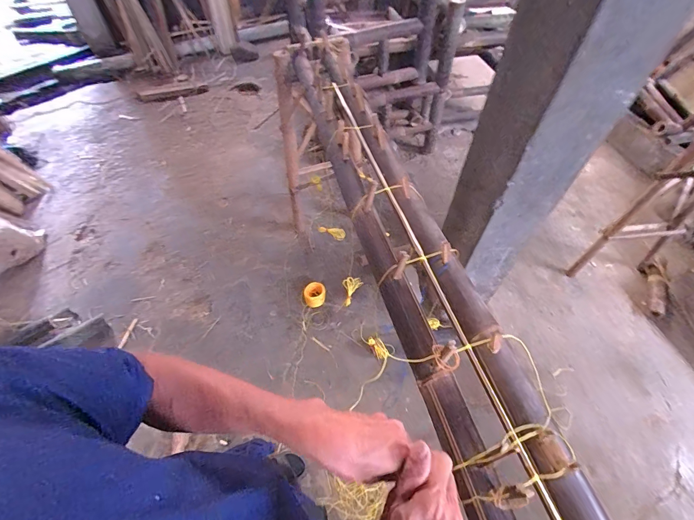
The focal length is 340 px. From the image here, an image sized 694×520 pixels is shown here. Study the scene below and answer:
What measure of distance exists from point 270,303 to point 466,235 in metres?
0.945

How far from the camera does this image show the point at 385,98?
181.2 centimetres

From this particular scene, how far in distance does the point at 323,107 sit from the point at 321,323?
36.30 inches

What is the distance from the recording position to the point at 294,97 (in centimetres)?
126.2

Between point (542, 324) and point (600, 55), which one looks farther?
point (542, 324)

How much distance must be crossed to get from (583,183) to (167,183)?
253.9 centimetres

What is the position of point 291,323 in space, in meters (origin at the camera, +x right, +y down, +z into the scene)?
(-0.255, 0.293, 1.552)

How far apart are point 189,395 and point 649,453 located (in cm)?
167.1

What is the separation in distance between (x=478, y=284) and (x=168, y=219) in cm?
175.6

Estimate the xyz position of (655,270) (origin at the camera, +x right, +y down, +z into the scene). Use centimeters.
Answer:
(150.6, 5.2, 164.6)

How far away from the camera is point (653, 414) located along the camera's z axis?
1.295m

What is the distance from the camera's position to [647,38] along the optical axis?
23.78 inches

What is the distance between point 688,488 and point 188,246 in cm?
235.5

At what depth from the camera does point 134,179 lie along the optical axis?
217.8 cm

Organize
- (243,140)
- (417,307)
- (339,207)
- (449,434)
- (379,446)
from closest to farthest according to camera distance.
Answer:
(379,446) < (449,434) < (417,307) < (339,207) < (243,140)

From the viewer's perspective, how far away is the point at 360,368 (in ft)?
4.688

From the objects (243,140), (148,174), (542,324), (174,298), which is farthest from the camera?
(243,140)

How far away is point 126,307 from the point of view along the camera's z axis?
163.1 centimetres

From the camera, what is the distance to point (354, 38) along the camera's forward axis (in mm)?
1652

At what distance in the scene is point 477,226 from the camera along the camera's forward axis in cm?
104.1

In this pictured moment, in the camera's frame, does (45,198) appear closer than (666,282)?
No

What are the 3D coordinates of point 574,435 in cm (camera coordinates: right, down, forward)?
(83.4, 64.3, 123.5)

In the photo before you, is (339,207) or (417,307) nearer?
(417,307)
